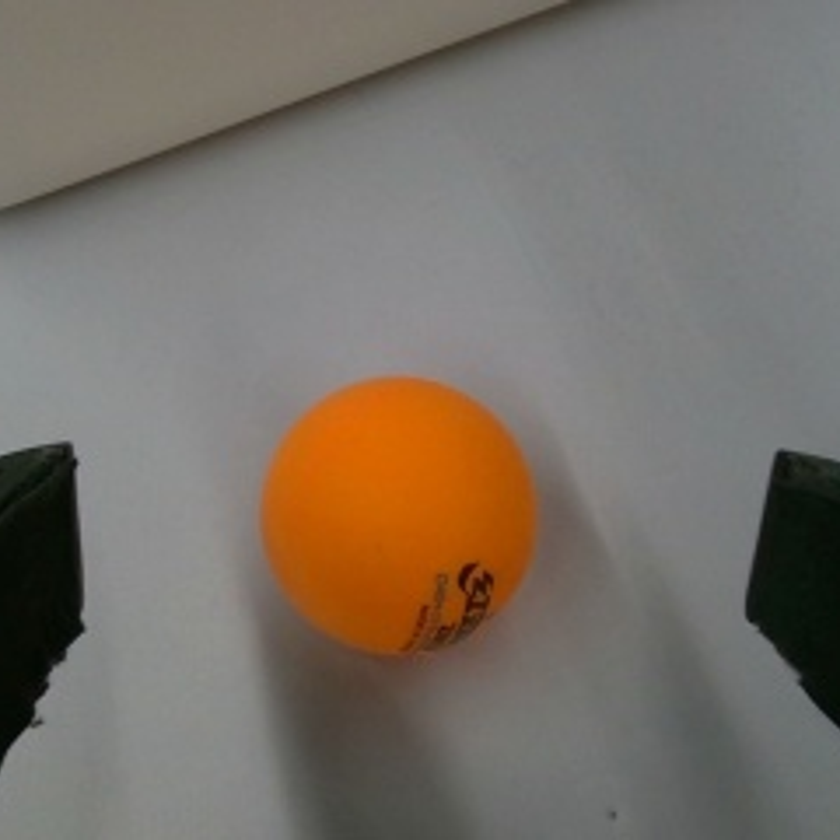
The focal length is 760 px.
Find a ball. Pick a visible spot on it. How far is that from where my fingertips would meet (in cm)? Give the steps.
Where the fingertips would meet: at (398, 464), depth ≈ 11.2 cm
Ball: at (400, 512), depth ≈ 9.8 cm
Ahead = object depth − fingertip depth = 9.8 − 11.2 = -1.4 cm
Right of the fingertips ≈ -0.1 cm
Down from the fingertips ≈ 0.5 cm
Straight-line distance = √(ahead² + right² + down²) = √((-1.4)² + (-0.1)² + 0.5²) = 1.5 cm
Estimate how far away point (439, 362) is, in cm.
14.6
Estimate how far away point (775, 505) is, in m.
0.082
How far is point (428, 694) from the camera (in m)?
0.123
